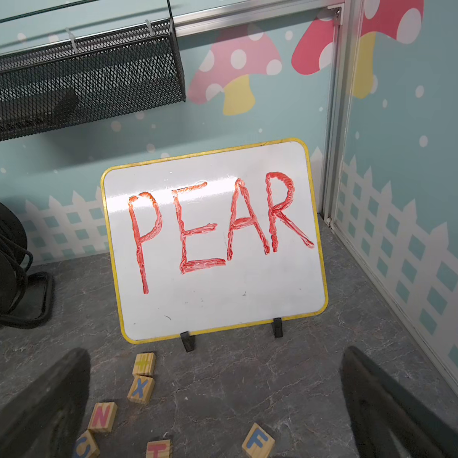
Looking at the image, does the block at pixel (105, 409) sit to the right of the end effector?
No.
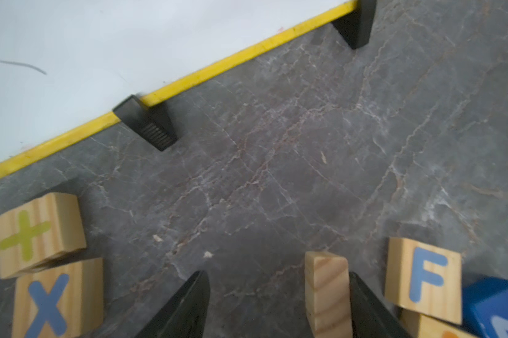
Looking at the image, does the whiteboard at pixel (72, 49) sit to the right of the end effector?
No.
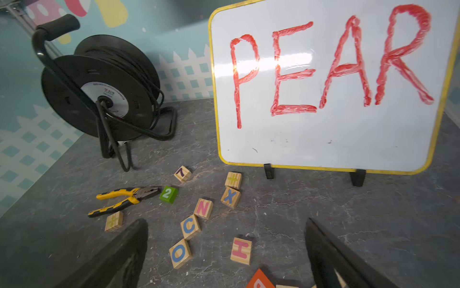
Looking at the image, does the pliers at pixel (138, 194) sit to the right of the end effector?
No.
